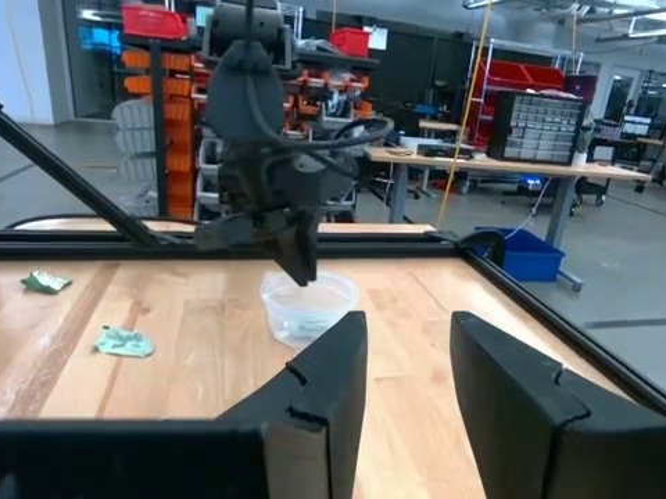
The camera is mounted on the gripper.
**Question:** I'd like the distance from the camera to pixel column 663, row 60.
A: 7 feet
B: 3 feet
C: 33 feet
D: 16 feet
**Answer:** D

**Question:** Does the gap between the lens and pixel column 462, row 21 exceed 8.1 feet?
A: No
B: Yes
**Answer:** B

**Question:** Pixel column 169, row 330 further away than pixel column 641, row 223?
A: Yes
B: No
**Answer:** B

